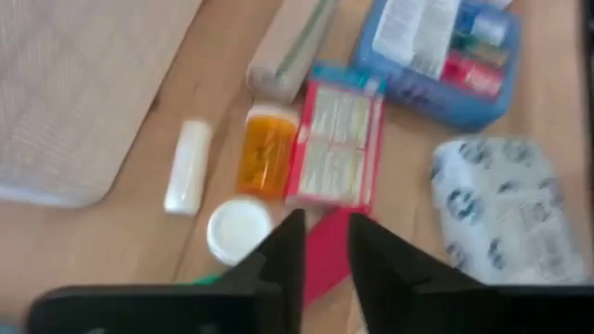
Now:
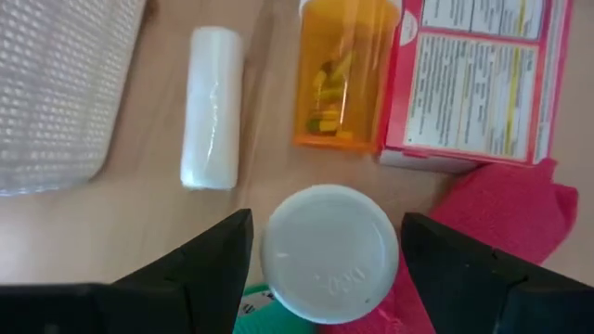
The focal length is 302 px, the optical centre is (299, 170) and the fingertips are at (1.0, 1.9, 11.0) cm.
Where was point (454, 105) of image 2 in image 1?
[323, 175]
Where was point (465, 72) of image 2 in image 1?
[329, 160]
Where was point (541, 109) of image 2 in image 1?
[366, 182]
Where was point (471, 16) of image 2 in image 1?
[334, 132]
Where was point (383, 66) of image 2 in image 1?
[288, 152]
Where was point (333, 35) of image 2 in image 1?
[263, 134]
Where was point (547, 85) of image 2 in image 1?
[369, 171]
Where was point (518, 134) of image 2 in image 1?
[355, 192]
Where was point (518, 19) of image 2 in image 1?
[355, 136]
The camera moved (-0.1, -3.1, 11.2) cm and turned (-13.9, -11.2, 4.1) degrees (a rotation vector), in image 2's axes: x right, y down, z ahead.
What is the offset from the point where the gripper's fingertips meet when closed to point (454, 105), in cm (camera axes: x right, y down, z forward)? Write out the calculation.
Match in image 1: (323, 175)
Lens distortion: small
With the camera's turn undone = (323, 175) rotated by (13.9, 11.2, -4.1) degrees = (383, 95)
Shift in x = 383 - 454 = -71 px
Pixels from centre = 383 - 299 = 84 px
Depth = (focal length × move right - pixels from centre × move ahead) / shift = (302 × (-0.1) - 84 × 11.2) / (-71) = (-30.2 - 940.8) / (-71) = -971 / (-71) = 13.7 cm
Right of the camera = (x - centre x) × depth / focal length = (454 - 299) × 13.7 / 302 = 7.0 cm
Down from the camera = (y - centre y) × depth / focal length = (105 - 170) × 13.7 / 302 = -2.9 cm
From the fingertips = (right, down, depth) - fingertips = (7.0, -2.9, 13.7) - (1.0, 1.9, 11.0) = (6.0, -4.8, 2.7) cm
Would the fingertips close on that exact spot? no
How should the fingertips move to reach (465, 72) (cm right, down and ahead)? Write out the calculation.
Match in image 1: (329, 160)
Lens distortion: small
With the camera's turn undone = (329, 160) rotated by (13.9, 11.2, -4.1) degrees = (390, 78)
Shift in x = 390 - 465 = -75 px
Pixels from centre = 390 - 299 = 91 px
Depth = (focal length × move right - pixels from centre × move ahead) / shift = (302 × (-0.1) - 91 × 11.2) / (-75) = (-30.2 - 1019.2) / (-75) = -1049.4 / (-75) = 14.0 cm
Right of the camera = (x - centre x) × depth / focal length = (465 - 299) × 14.0 / 302 = 7.7 cm
Down from the camera = (y - centre y) × depth / focal length = (72 - 170) × 14.0 / 302 = -4.5 cm
From the fingertips = (right, down, depth) - fingertips = (7.7, -4.5, 14.0) - (1.0, 1.9, 11.0) = (6.7, -6.4, 3.0) cm
Would the fingertips close on that exact spot? no
